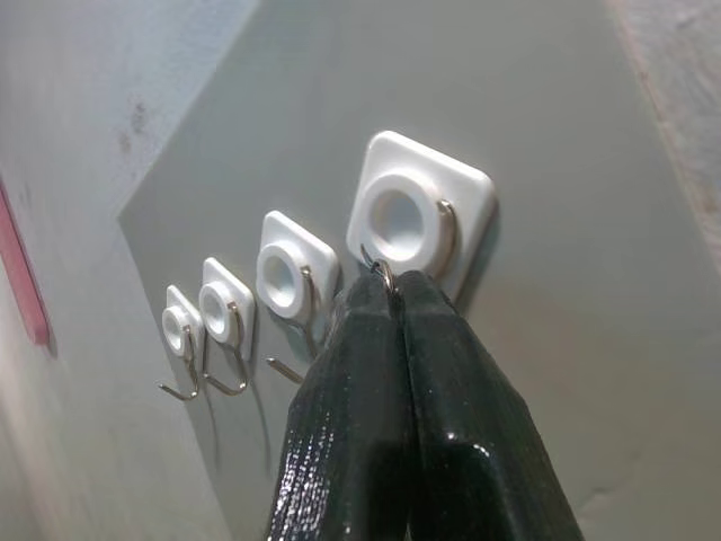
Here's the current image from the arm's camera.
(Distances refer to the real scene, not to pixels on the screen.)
Input: distance the point at (201,326) and the point at (639,111)
Reply in plain English.
Output: ~214 millimeters
Input: How much distance separates the camera from the point at (682,478)? Reply in plain English.
Output: Looks like 94 millimeters.
Input: Camera-to-point at (446,134) range? Reply in plain English.
Output: Somewhere near 116 millimeters.
Input: Could you estimate how far the point at (639,111) is from the camera? Reply in plain English.
Output: About 86 millimeters.
Input: distance from camera to the point at (201,326)? Reply in plain English.
Output: Maybe 239 millimeters.
Input: Camera-to-point at (653,83) range? Reply in plain English.
Output: The point at (653,83) sits about 84 millimeters away.
